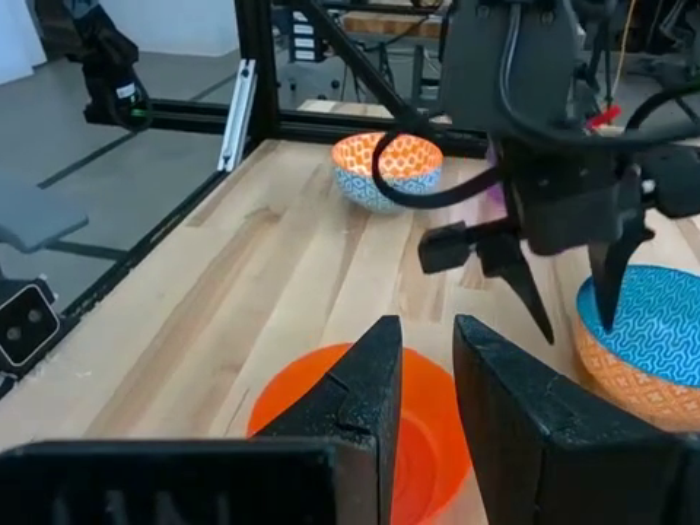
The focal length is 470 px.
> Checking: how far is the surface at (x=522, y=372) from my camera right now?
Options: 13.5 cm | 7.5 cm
7.5 cm
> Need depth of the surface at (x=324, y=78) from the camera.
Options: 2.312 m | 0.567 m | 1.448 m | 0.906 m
2.312 m
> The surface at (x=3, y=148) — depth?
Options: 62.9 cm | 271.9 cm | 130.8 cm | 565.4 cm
271.9 cm
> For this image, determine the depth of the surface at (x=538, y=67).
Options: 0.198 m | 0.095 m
0.198 m
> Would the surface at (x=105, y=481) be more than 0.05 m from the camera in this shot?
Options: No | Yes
No
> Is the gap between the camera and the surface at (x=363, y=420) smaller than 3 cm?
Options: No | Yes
No
